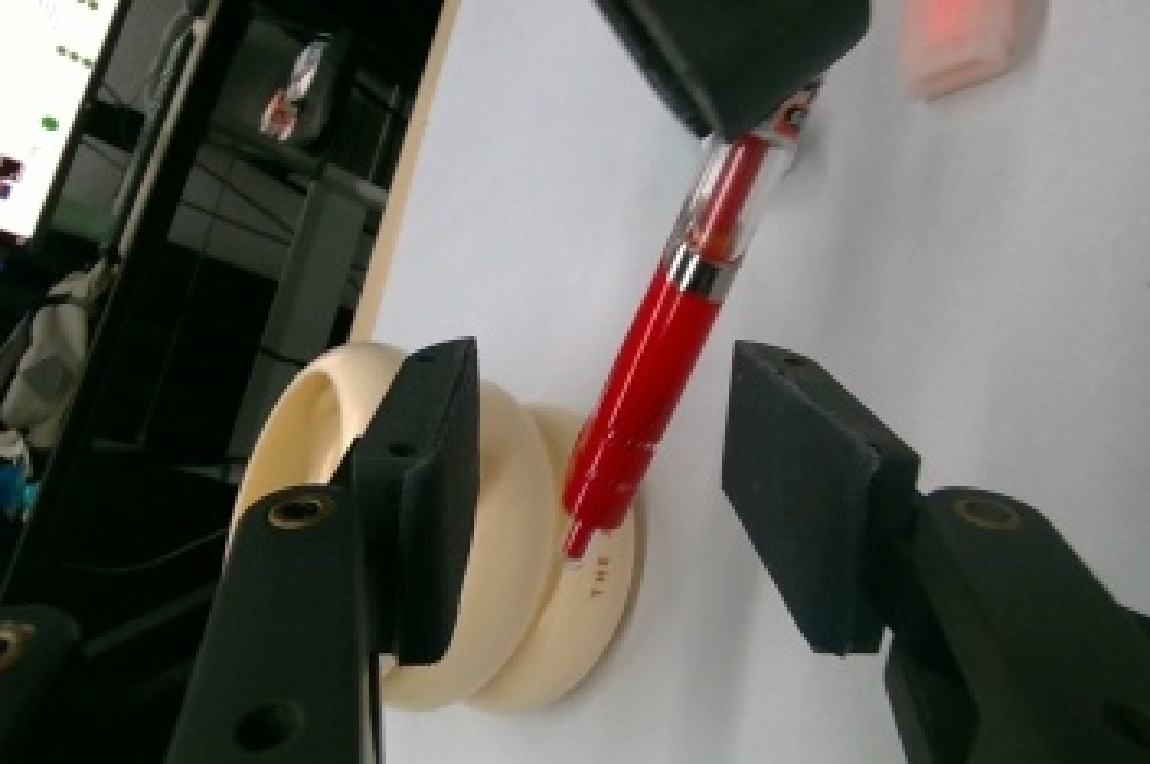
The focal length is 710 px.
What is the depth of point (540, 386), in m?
0.29
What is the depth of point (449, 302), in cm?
37.4
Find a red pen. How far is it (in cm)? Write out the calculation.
Pixel: (749, 161)
Endpoints: (644, 298), (709, 328)
Span in pixels = sqrt((709 - 644)**2 + (328 - 298)**2) = 72 px
Actual span ~ 1.1 cm
Distance from the camera = focal length * actual span / span in pixels = 710 * 1.1 / 72 = 10.8 cm
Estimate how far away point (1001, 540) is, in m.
0.07
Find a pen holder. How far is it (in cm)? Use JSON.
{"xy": [540, 612], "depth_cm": 19.7}
